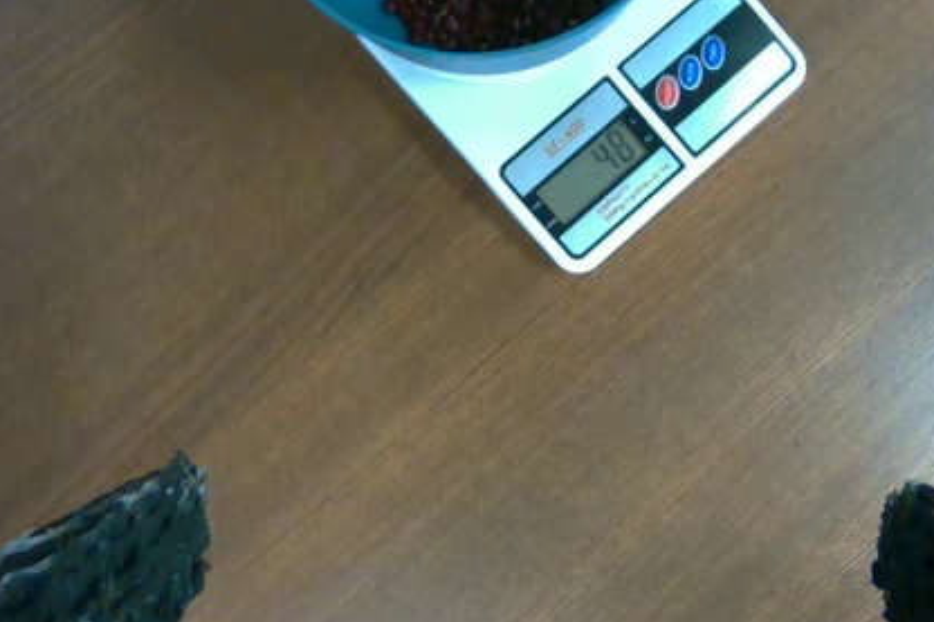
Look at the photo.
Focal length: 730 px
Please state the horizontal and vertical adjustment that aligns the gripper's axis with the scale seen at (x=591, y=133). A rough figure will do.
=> Right by 16 mm and down by 24 mm.
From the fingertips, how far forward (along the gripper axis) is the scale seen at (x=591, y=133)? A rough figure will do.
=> 256 mm.
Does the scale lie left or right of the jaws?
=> Right.
